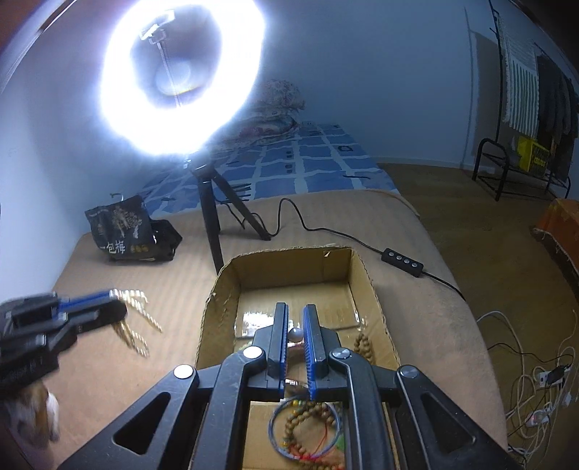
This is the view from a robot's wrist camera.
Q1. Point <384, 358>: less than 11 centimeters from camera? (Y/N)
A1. N

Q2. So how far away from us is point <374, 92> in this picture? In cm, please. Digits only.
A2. 115.3

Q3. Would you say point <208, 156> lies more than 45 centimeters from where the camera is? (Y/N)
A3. N

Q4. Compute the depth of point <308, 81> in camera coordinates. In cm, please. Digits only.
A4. 113.3

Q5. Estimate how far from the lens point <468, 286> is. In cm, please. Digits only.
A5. 63.2

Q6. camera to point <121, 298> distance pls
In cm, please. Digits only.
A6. 11.2

